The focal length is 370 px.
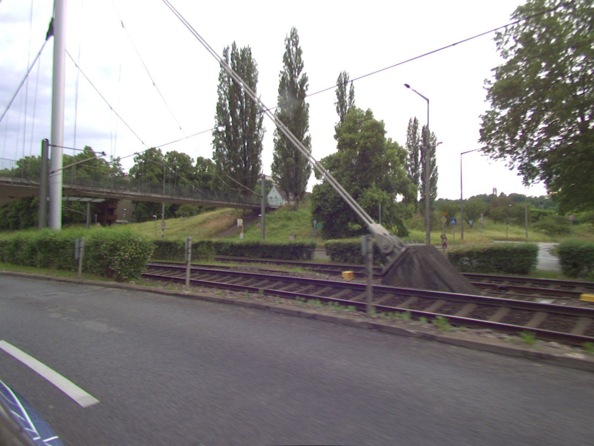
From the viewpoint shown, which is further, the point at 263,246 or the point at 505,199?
the point at 505,199

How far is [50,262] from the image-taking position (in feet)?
49.7

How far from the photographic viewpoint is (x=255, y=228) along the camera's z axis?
168ft

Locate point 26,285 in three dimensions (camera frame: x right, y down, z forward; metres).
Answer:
(-7.84, 1.76, 11.16)

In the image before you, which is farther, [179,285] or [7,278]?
[7,278]

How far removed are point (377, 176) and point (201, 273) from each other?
31917 millimetres

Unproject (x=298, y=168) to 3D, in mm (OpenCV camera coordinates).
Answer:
(268, -7714, 54490)

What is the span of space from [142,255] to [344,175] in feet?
105

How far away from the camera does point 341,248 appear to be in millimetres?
18596

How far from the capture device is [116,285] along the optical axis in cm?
986

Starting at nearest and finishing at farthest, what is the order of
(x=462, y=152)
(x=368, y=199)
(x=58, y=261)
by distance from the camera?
(x=58, y=261) → (x=368, y=199) → (x=462, y=152)

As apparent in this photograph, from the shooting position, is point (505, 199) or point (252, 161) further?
point (505, 199)

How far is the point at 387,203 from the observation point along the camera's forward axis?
37665 mm

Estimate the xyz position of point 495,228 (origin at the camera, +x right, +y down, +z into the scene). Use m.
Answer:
(38.29, 0.98, 69.46)

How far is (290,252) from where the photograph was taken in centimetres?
2129

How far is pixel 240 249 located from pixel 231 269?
33.1 ft

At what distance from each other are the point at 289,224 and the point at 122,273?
3867cm

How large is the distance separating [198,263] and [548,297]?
13.8m

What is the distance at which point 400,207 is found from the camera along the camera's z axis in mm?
41184

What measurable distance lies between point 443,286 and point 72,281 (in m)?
10.4

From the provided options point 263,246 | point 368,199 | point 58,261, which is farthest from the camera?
point 368,199

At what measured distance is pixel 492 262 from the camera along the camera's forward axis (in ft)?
43.3

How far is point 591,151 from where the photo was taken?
18.7 meters
